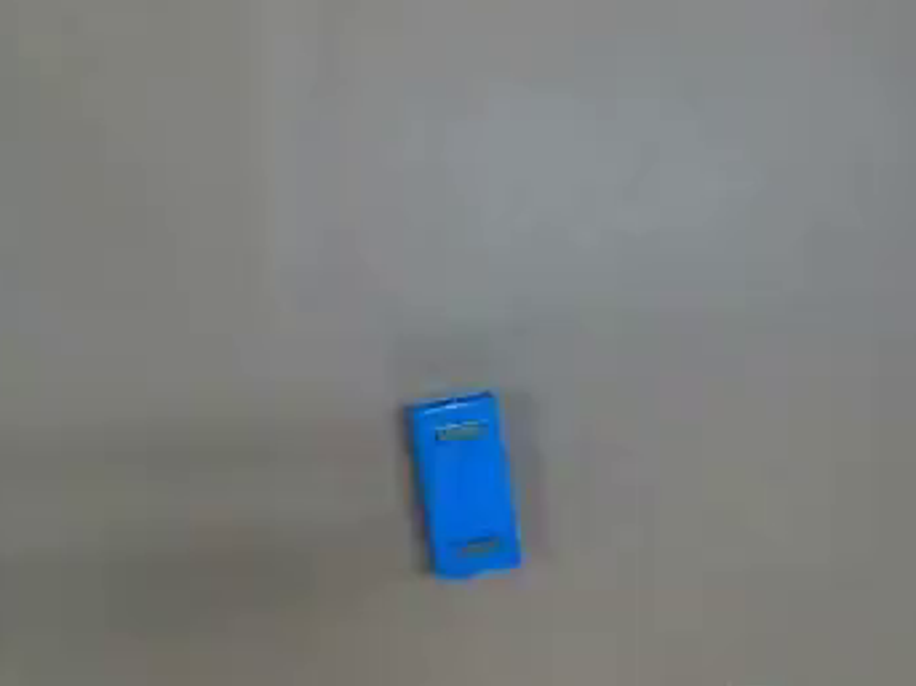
Length of the small bright blue eraser block at x=455, y=433? No need to be exact. Don't use digits.
=> one hundred eight millimetres
Depth to the small bright blue eraser block at x=455, y=433, please. No need to be exact. Don't use digits.
=> six hundred twenty-three millimetres
Give your best guess for how wide the small bright blue eraser block at x=455, y=433 is. No need to be exact. Don't use digits.
=> fifty-three millimetres
